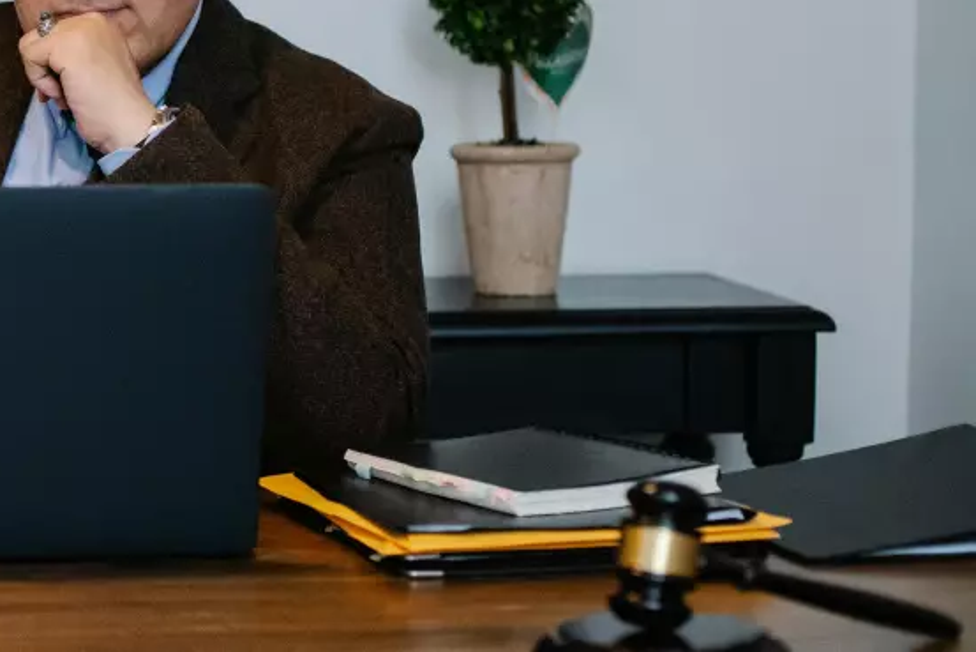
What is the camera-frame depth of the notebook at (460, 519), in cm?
341.9
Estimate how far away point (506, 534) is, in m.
3.387
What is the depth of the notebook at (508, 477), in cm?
349.3
